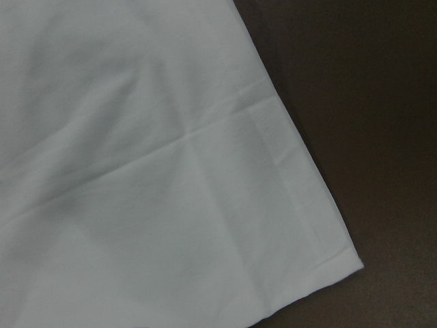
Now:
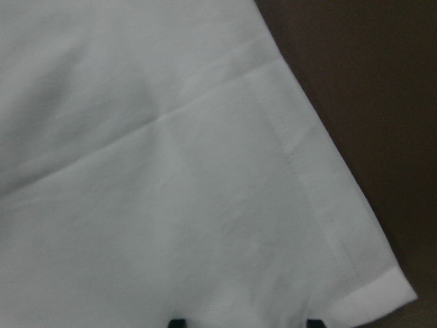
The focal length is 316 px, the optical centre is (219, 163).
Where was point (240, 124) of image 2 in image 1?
[242, 143]
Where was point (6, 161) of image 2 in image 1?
[80, 163]
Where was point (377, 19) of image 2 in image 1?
[350, 67]
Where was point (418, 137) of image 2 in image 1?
[374, 158]
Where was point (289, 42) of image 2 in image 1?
[282, 83]
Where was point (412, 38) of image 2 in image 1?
[377, 82]
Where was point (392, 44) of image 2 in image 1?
[361, 87]
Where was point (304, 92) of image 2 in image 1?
[290, 121]
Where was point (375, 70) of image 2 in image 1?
[345, 106]
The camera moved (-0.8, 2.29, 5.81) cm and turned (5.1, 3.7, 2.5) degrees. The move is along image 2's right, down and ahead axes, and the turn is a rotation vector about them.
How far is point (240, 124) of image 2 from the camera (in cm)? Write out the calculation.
Same point in image 1: (242, 143)
Lens distortion: small
With the camera's turn undone = (242, 143) rotated by (-5.1, -3.7, -2.5) degrees = (221, 171)
Parallax in y = 171 - 124 = 47 px
Pixels from centre = 171 - 163 = 8 px
Depth = (focal length · move down - pixels from centre · move ahead) / parallax = (316 · 2.29 - 8 · 5.81) / 47 = (723.64 - 46.48) / 47 = 677.16 / 47 = 14.4 cm
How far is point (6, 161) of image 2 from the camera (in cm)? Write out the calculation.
Same point in image 1: (80, 163)
Lens distortion: small
With the camera's turn undone = (80, 163) rotated by (-5.1, -3.7, -2.5) degrees = (55, 198)
Parallax in x = 55 - 6 = 49 px
Pixels from centre = 55 - 219 = -164 px
Depth = (focal length · move right - pixels from centre · move ahead) / parallax = (316 · (-0.8) - (-164) · 5.81) / 49 = (-252.8 - (-952.84)) / 49 = 700.04 / 49 = 14.3 cm
